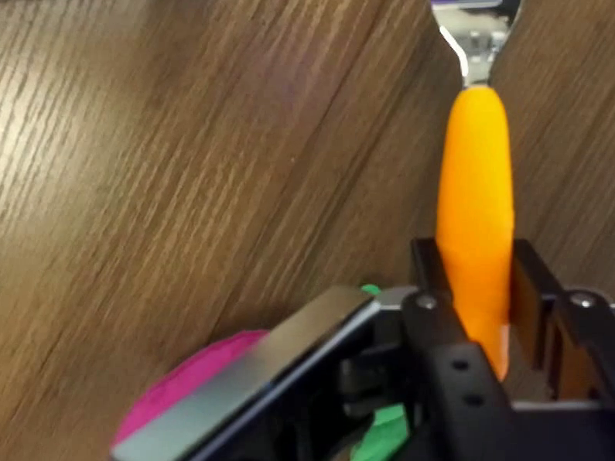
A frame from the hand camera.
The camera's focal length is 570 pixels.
distance camera to the fork at (476, 152) (inches) = 6.2
distance camera to the orange handle at (477, 192) (inches) = 6.1
distance camera to the spot at pixel (502, 254) (inches) = 6.1
